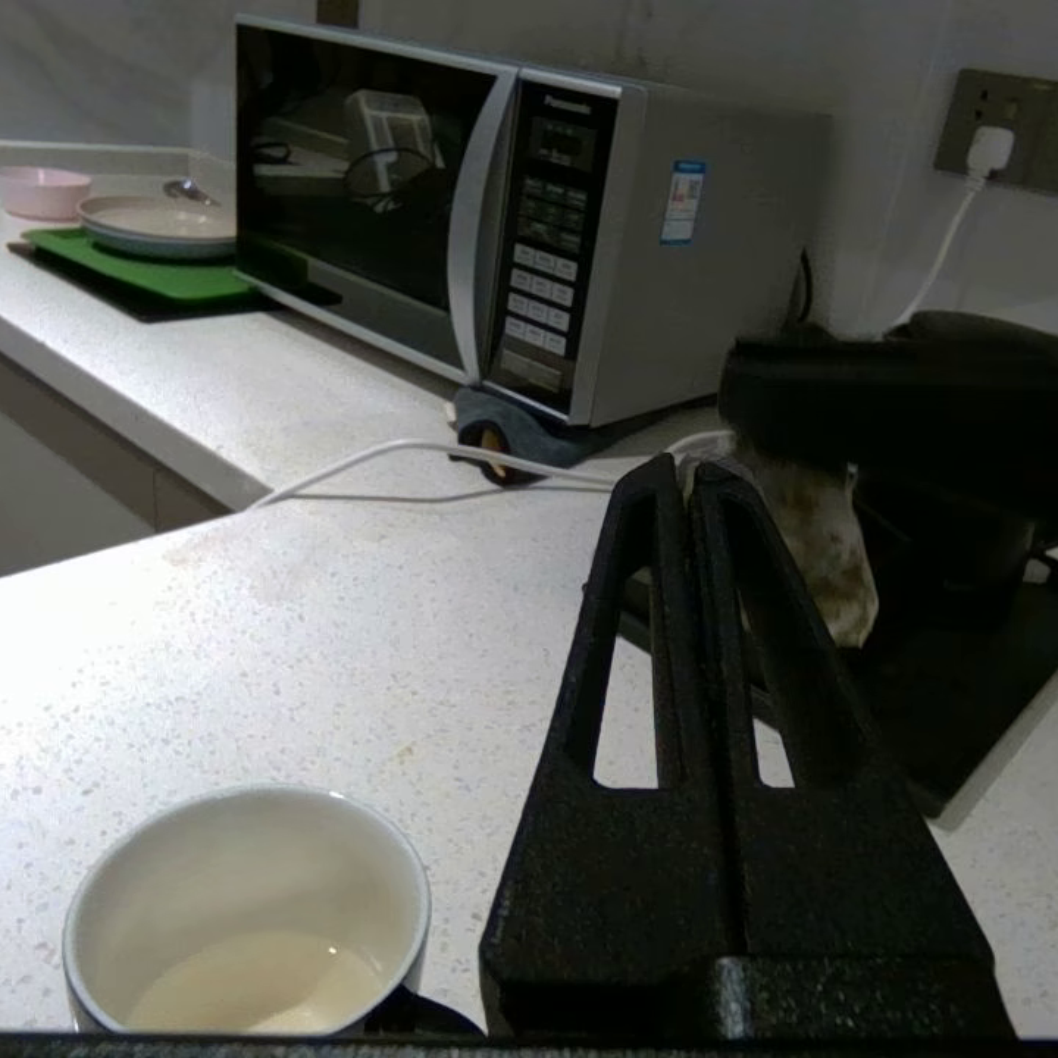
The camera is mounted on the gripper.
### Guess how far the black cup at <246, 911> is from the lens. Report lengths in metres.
0.299 m

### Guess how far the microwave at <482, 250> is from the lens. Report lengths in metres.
0.755 m

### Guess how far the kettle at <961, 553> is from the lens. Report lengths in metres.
0.630 m

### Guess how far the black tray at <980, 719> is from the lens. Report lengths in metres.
0.542 m

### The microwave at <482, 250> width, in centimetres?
26.5 cm

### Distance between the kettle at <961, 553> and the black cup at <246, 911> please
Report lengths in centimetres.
49.1 cm

